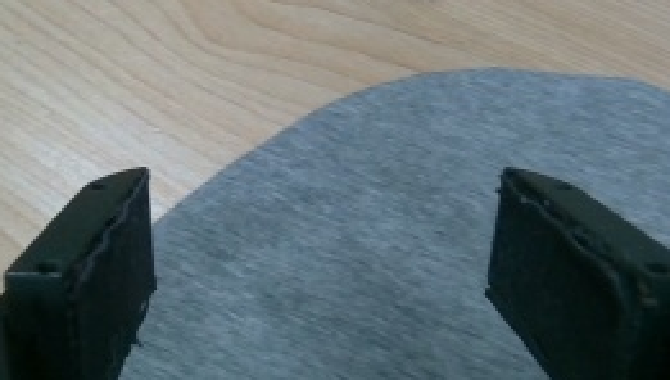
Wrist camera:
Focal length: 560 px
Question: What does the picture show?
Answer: The picture shows two black gripper fingers above a grey, felt-like material on a pale wooden surface.

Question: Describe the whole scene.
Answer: A grey, fabric-like piece with a rounded edge lies flat on a light wood-grain surface. Two dark gripper fingers come in from the lower left and lower right. Nothing is held between them.

Question: Work out how far the spot at pixel <6, 34> is from the camera's viewpoint.
Answer: About 169 mm

Question: Give me the range from the camera to the spot at pixel <555, 170>.
Answer: About 157 mm

Question: Which is the more faraway one, the spot at pixel <558, 270> or the spot at pixel <406, 188>?
Answer: The spot at pixel <406, 188>

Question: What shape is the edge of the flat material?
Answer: Smoothly curved

Question: Estimate the camera's range to the grey cloth seen at <350, 286>.
Answer: About 138 mm

